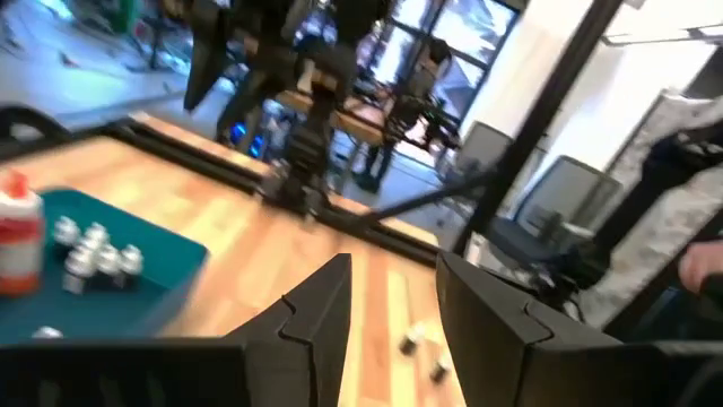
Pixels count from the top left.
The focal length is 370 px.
Q1. Lateral shift needed to align the end effector with the smooth teal tray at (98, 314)?
A1. 27 cm to the left

Q2. Lateral shift needed to align the end effector with the small bottle at (20, 202)?
A2. 30 cm to the left

Q3. What is the forward (approach-axis) distance from the jaw tips to the smooth teal tray?
A3. 20 cm

Q4. What is the up/down distance the TCP must travel in the tool frame to align with the smooth teal tray?
A4. 17 cm down

Q5. What forward distance along the gripper's axis separates the fingertips from the small bottle at (20, 202)?
A5. 19 cm

